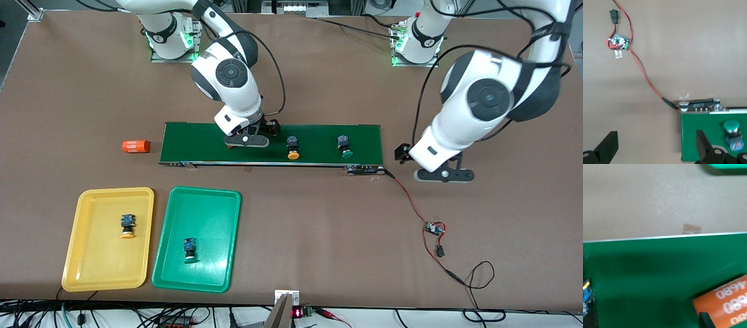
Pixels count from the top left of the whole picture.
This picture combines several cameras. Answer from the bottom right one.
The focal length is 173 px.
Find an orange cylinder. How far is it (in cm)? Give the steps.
Location: (734, 301)
Edge pixels: (726, 284), (742, 321)
Size in the image = sqrt((742 - 726)^2 + (321 - 284)^2) = 40 px
Physical size ≈ 4.4 cm
Depth = focal length * physical size / size in the image = 173 * 4.4 / 40 = 19.0 cm
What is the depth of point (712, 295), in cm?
20.1
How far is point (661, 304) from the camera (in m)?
0.226
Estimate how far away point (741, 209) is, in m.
0.270
